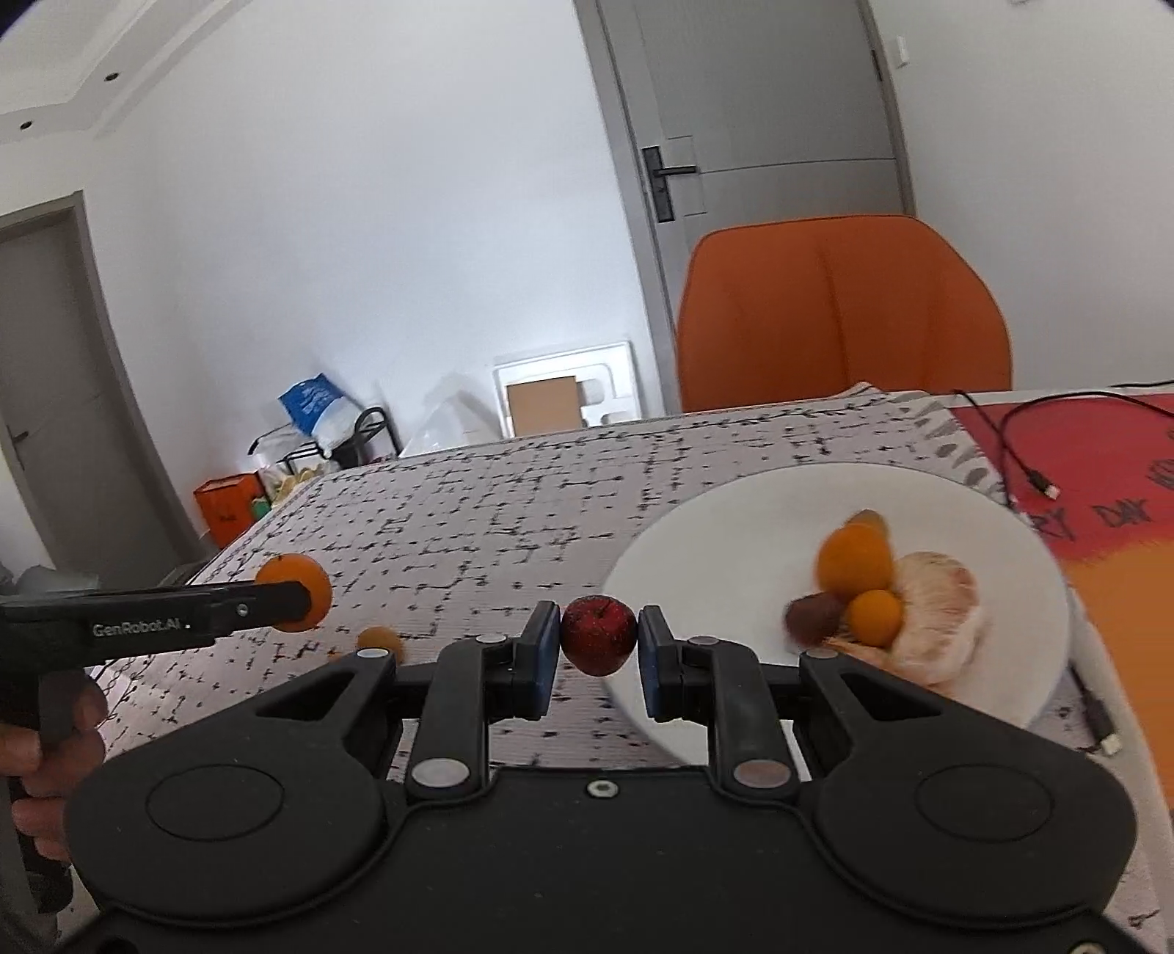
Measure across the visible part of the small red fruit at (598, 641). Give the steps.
True span: about 1.9 cm
Edges: (598, 596), (598, 676)
Apparent span = 676 - 596 = 80 px
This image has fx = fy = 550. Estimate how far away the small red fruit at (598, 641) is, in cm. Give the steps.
Depth = focal length * true span / apparent span = 550 * 1.9 / 80 = 13.1 cm
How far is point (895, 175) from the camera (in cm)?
127.4
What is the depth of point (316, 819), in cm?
4.4
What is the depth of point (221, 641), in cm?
31.4
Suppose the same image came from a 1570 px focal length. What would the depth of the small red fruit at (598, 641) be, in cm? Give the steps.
Depth = focal length * true span / apparent span = 1570 * 1.9 / 80 = 37.3 cm
